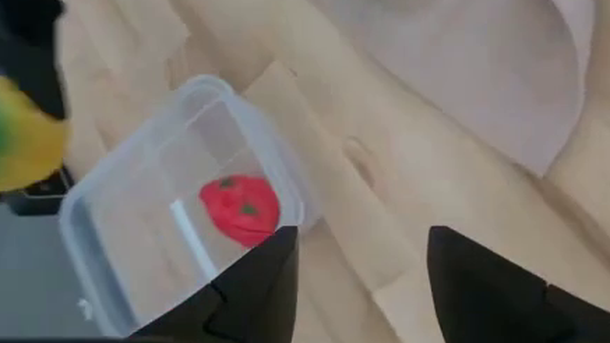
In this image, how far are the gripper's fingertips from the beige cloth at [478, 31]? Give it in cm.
23.4 cm

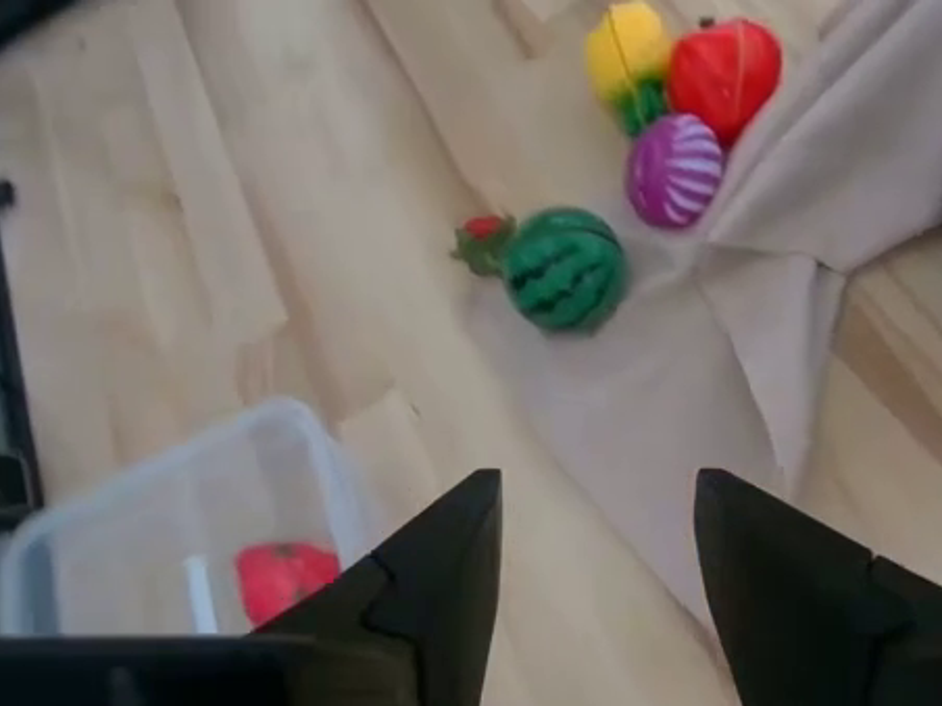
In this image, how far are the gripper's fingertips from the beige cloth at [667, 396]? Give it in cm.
24.0 cm

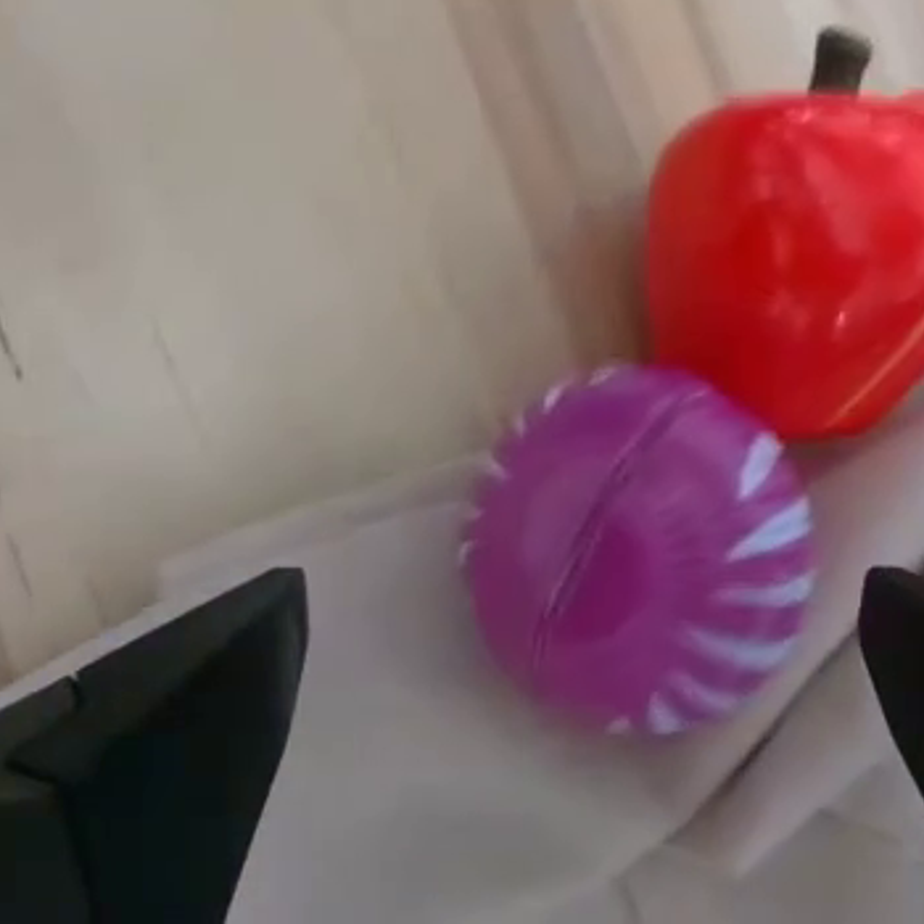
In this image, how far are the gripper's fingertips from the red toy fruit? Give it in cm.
6.8 cm

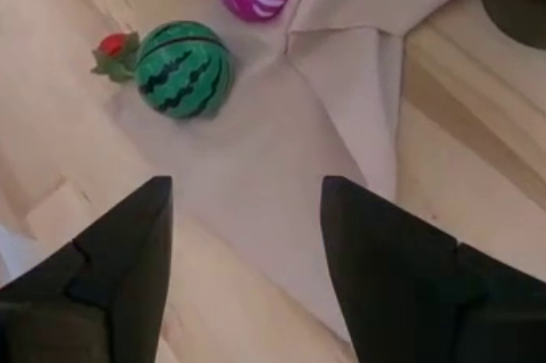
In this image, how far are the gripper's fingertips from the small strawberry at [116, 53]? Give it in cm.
26.7 cm

